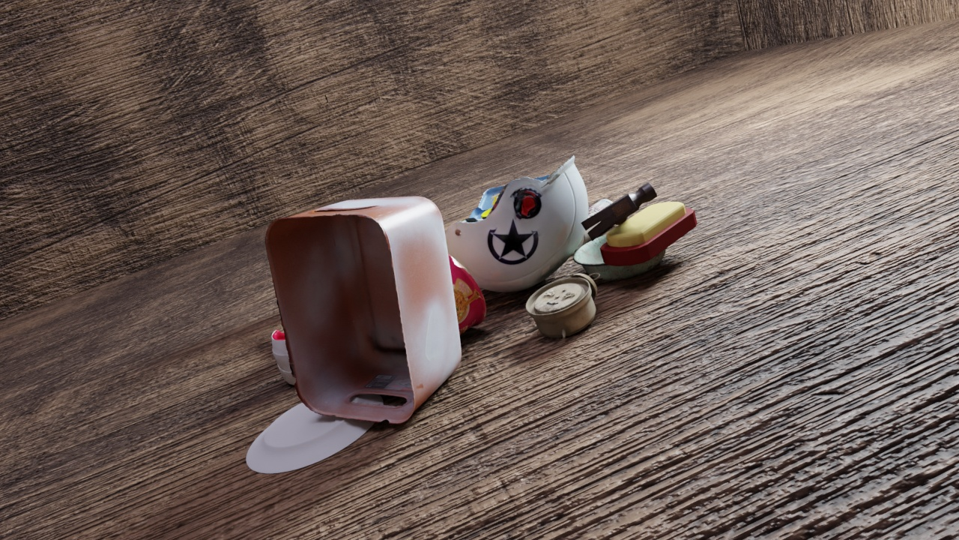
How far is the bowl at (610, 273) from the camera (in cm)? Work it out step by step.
Opposite edges: (576, 250), (651, 269)
Physical span parallel to the image plane: about 12.3 cm
Span in the image = sqrt((651 - 576)^2 + (269 - 250)^2) = 77 px
Focal length: about 690 px
Distance from the camera = focal length * physical span / span in the image = 690 * 12.3 / 77 = 110.2 cm
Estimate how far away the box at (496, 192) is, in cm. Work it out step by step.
Opposite edges: (467, 221), (542, 176)
Physical span parallel to the image plane: about 17.8 cm
Span in the image = sqrt((542 - 467)^2 + (221 - 176)^2) = 87 px
Distance from the camera = focal length * physical span / span in the image = 690 * 17.8 / 87 = 141.2 cm
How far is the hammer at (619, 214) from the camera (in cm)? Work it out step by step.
Opposite edges: (587, 231), (655, 190)
Physical span parallel to the image plane: about 13.2 cm
Span in the image = sqrt((655 - 587)^2 + (231 - 190)^2) = 79 px
Distance from the camera = focal length * physical span / span in the image = 690 * 13.2 / 79 = 115.3 cm
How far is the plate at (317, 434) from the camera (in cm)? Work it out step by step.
Opposite edges: (246, 463), (371, 424)
Physical span parallel to the image plane: about 17.3 cm
Span in the image = sqrt((371 - 246)^2 + (463 - 424)^2) = 131 px
Distance from the camera = focal length * physical span / span in the image = 690 * 17.3 / 131 = 91.1 cm
